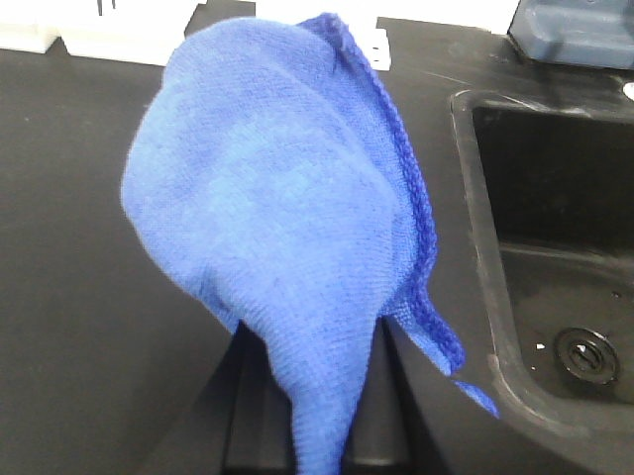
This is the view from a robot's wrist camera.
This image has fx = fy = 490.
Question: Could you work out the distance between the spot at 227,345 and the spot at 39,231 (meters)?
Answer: 0.209 m

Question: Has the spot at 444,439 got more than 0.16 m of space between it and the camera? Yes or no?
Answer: no

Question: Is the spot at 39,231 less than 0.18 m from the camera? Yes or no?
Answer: no

